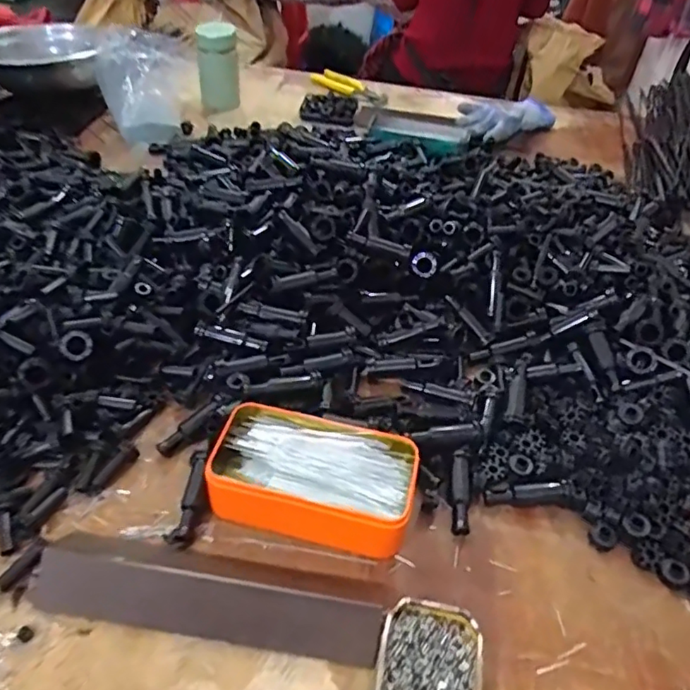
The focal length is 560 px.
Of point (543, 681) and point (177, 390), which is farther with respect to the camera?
point (177, 390)

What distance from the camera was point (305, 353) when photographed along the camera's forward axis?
50.4 centimetres

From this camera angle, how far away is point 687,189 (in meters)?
0.77

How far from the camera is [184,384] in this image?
494 millimetres

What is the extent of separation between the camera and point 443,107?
3.299 feet

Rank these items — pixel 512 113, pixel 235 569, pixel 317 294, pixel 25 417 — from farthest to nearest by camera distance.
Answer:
pixel 512 113 → pixel 317 294 → pixel 25 417 → pixel 235 569

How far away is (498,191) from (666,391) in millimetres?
279

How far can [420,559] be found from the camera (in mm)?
402

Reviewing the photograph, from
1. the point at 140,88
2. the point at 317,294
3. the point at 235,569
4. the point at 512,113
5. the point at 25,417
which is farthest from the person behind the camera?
the point at 512,113

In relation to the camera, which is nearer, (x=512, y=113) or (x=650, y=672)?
(x=650, y=672)

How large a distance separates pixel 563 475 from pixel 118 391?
0.37 m

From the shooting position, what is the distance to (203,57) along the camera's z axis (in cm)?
89.2

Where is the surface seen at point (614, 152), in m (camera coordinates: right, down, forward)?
(0.430, -0.307, 0.899)

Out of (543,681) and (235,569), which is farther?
(235,569)

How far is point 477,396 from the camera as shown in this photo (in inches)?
19.38

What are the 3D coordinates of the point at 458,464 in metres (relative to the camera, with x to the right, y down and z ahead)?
(0.090, 0.095, 0.447)

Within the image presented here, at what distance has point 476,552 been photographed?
0.41m

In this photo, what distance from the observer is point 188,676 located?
33.9 centimetres

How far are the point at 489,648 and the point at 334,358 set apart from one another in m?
0.25

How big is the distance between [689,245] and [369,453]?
20.54 inches

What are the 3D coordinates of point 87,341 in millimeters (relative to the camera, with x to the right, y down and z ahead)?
(-210, -3, 461)

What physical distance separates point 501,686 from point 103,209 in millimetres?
563

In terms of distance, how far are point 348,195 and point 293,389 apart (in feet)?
0.83
